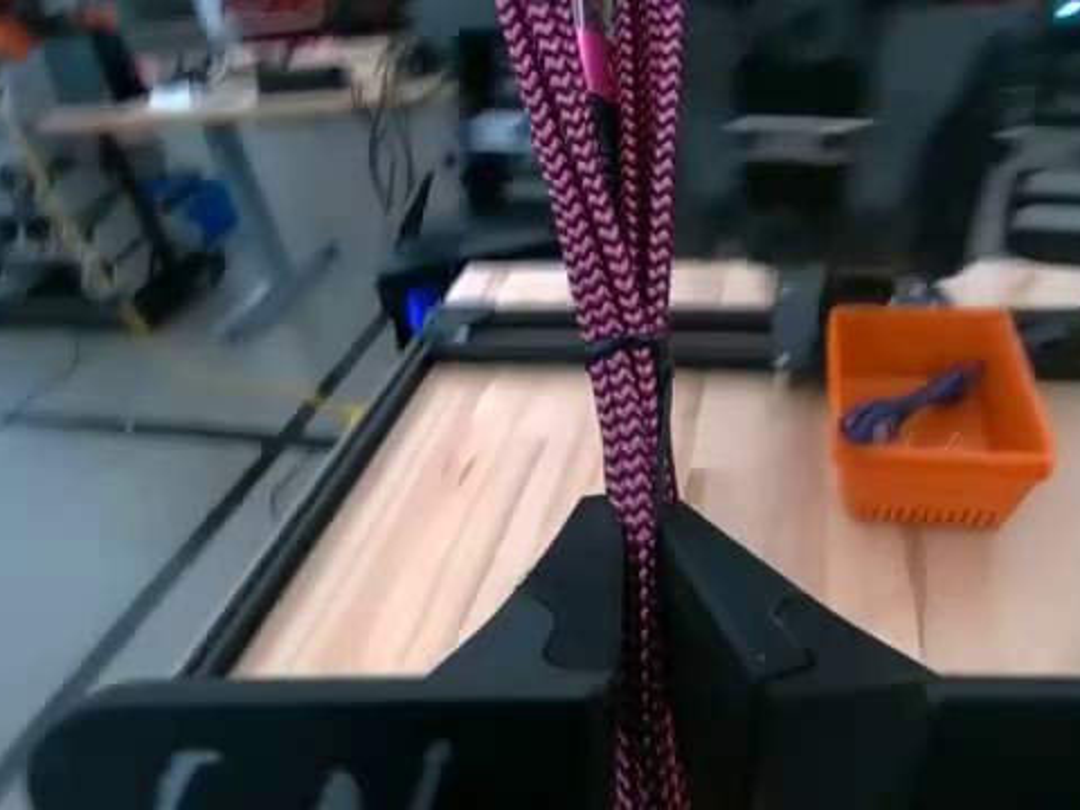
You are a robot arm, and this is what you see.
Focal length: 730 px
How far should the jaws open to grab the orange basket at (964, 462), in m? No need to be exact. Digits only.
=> 0.12
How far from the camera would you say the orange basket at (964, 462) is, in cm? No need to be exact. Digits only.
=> 39
